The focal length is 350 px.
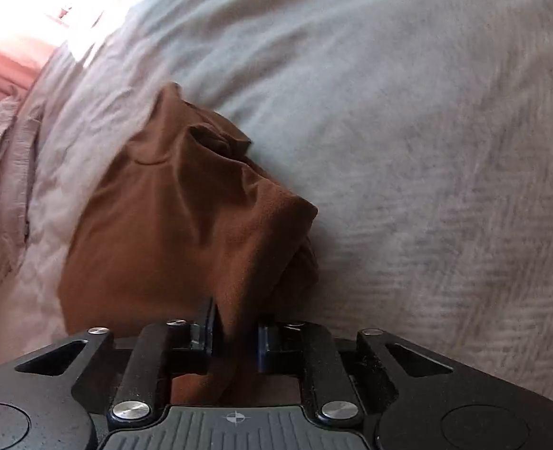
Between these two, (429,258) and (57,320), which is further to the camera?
(57,320)

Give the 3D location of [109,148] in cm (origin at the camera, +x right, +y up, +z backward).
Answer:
(-19.5, 9.1, -37.7)

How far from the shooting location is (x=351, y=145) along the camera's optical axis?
176 millimetres

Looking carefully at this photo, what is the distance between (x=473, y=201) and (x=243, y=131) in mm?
166

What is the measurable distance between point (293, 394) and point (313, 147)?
0.128 m

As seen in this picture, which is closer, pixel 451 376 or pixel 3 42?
pixel 451 376

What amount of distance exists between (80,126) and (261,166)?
0.409 meters

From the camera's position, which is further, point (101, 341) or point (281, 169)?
point (281, 169)

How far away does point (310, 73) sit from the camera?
0.218 metres

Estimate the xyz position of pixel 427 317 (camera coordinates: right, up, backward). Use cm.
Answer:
(6.1, -3.7, -12.9)

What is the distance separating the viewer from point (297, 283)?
155mm

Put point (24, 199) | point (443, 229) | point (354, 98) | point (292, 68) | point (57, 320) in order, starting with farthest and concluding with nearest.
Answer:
point (24, 199) → point (57, 320) → point (292, 68) → point (354, 98) → point (443, 229)

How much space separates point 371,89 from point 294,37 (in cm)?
10.0

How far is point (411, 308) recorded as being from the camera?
0.441 feet

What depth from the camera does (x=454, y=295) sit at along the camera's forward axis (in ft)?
0.410

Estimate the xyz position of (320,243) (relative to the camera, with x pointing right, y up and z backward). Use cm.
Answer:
(2.1, -0.9, -16.9)

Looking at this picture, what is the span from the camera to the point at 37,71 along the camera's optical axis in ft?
4.119

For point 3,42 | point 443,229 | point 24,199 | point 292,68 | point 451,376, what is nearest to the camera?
point 451,376

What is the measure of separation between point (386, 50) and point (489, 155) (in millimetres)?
92

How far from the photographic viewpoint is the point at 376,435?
0.051 metres

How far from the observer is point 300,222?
0.428 feet

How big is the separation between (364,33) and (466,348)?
0.612 ft

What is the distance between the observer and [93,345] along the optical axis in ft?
0.243
